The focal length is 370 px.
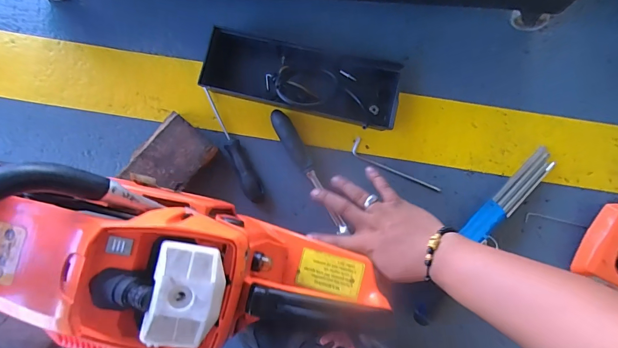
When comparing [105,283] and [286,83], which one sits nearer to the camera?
[105,283]

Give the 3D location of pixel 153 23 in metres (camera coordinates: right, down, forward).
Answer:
(-0.242, -0.233, 0.567)

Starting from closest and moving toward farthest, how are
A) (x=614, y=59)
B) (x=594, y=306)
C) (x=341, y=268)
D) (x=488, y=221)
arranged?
(x=594, y=306), (x=341, y=268), (x=488, y=221), (x=614, y=59)

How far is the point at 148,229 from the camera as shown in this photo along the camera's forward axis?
0.999 ft

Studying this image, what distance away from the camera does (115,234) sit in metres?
0.304

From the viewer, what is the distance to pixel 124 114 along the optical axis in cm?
55.6

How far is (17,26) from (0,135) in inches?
6.93

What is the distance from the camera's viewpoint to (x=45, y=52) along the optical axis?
1.832 feet

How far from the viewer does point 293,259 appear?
447 mm

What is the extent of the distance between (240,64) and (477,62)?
37.0 cm

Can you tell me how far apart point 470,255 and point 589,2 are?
0.468 metres

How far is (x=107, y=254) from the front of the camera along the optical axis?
0.998 feet

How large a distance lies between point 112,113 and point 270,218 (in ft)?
0.945

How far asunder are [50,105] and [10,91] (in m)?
0.065

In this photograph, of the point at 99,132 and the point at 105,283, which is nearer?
the point at 105,283

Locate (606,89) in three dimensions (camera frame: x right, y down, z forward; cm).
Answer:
(46.1, -13.1, 56.6)

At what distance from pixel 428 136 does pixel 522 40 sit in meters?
0.214

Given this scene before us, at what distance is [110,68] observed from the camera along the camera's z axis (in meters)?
0.556

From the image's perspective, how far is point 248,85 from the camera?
0.547 meters

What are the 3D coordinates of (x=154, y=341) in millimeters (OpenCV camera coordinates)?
(-126, 137, 302)

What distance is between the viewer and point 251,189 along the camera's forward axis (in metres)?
0.520

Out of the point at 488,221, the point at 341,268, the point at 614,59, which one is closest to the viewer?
the point at 341,268
